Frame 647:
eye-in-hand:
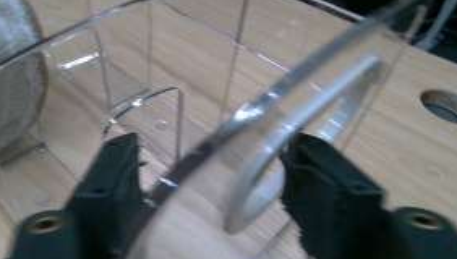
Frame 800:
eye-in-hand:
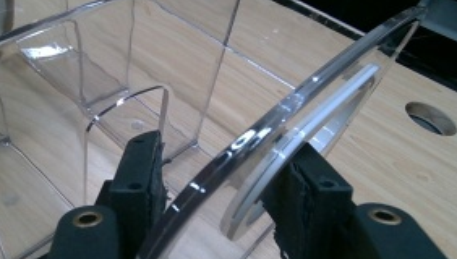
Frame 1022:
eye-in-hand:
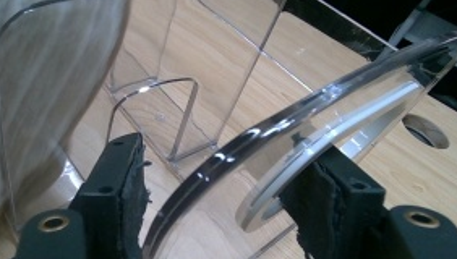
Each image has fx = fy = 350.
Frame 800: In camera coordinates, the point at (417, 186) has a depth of 0.291 metres.
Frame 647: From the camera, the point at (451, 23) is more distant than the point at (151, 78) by 1.526 metres.
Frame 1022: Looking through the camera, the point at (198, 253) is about 0.197 metres away.
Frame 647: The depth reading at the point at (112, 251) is 0.070 metres.
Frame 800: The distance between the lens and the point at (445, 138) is 0.352 metres.
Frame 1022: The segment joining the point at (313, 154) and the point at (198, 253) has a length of 0.132 metres.
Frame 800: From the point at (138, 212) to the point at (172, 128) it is 0.194 metres.
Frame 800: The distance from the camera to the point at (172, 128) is 0.262 metres.
